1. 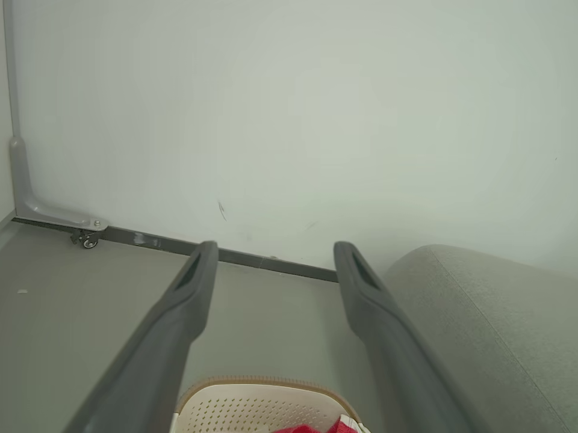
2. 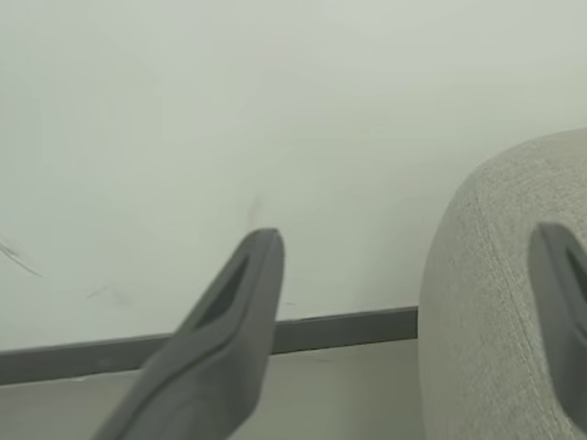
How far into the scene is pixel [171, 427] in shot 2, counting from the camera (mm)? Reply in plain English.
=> I'd estimate 77mm.
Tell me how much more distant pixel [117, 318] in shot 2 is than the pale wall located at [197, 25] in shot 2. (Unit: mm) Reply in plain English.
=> Around 175mm deeper.
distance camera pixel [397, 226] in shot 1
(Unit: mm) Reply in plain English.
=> Looks like 918mm.
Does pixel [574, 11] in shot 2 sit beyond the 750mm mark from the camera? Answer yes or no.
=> No.
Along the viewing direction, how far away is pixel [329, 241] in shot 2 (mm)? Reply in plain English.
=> Somewhere near 698mm.
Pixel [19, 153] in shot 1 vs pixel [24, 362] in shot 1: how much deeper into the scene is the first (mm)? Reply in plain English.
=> My estimate is 152mm.
